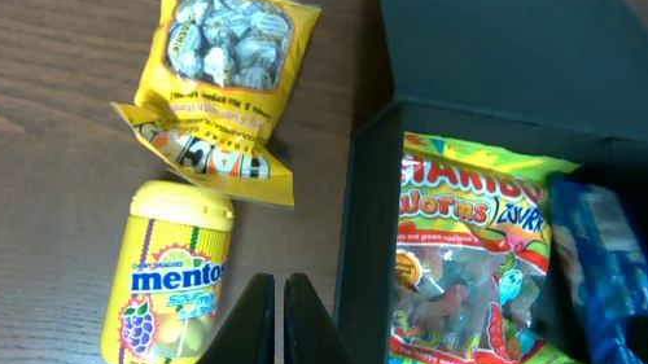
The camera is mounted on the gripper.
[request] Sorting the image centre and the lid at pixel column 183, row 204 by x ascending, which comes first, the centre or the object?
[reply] The object
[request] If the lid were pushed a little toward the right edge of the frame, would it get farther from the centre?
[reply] No
